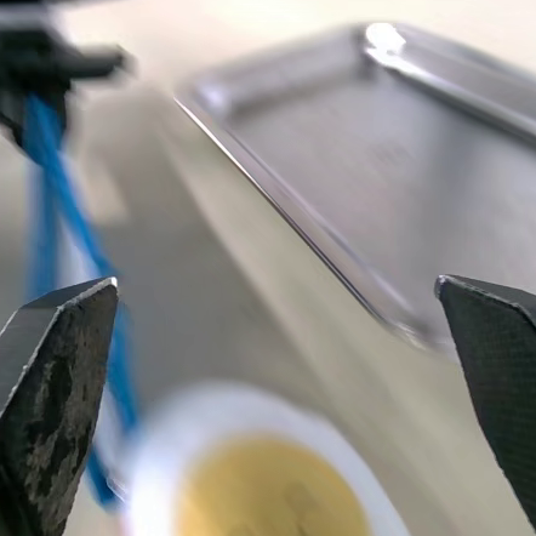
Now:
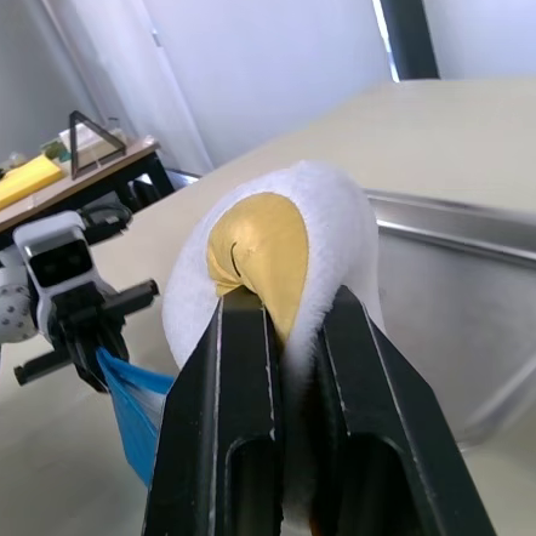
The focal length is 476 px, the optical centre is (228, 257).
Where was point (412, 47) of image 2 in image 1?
out of view
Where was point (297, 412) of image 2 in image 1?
on the gripper
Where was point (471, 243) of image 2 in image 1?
[491, 113]
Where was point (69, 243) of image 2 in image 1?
out of view
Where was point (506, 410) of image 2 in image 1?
hidden
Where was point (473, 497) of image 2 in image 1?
on the gripper
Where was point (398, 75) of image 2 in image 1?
out of view
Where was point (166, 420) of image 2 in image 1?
on the gripper
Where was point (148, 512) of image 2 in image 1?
on the gripper
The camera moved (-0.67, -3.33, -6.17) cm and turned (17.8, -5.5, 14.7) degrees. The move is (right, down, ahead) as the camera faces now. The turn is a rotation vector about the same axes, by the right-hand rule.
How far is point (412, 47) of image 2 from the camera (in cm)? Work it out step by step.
Match in image 1: out of view, so can't triangulate
Depth ≈ 88.4 cm
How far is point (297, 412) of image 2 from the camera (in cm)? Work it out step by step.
Match in image 1: it moves with the camera, so can't triangulate
Depth ≈ 6.7 cm
